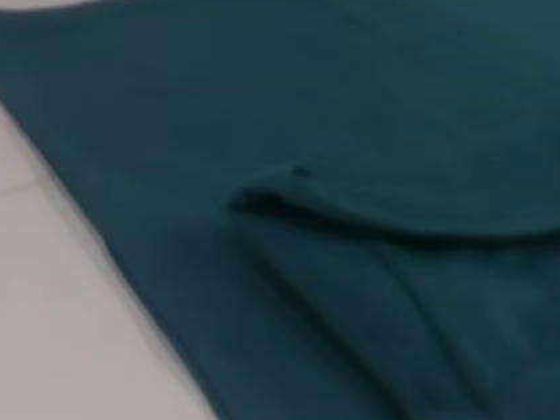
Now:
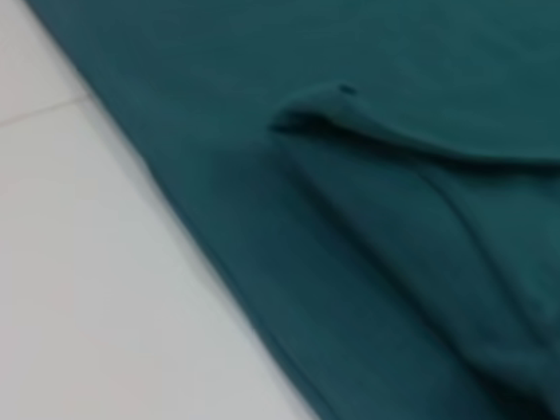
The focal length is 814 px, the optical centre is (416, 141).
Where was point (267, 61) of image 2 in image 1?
[224, 142]
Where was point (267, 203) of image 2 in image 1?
[222, 280]
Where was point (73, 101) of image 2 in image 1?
[35, 183]
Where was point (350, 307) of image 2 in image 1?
[300, 380]
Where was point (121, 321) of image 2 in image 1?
[79, 398]
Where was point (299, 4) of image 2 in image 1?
[256, 88]
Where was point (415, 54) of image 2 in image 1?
[366, 135]
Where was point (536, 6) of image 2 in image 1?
[479, 88]
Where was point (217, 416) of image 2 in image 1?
out of view
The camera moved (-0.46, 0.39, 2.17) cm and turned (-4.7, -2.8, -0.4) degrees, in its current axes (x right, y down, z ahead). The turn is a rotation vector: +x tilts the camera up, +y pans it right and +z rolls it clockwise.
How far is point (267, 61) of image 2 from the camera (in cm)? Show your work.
Match in image 1: (224, 142)
Lens distortion: small
With the camera's turn undone = (224, 142) rotated by (4.7, 2.8, 0.4) degrees = (265, 74)
Shift in y = 74 - 61 = 13 px
Pixels from centre = 74 - 141 = -67 px
Depth = (focal length * move down - pixels from centre * move ahead) / shift = (814 * 0.39 - (-67) * 2.17) / 13 = (317.46 - (-145.39)) / 13 = 462.85 / 13 = 35.6 cm
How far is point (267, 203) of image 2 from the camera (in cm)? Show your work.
Match in image 1: (222, 280)
Lens distortion: small
With the camera's turn undone = (222, 280) rotated by (4.7, 2.8, 0.4) degrees = (265, 210)
Shift in y = 210 - 203 = 7 px, too small to triangulate
Estimated depth ≈ 28.0 cm
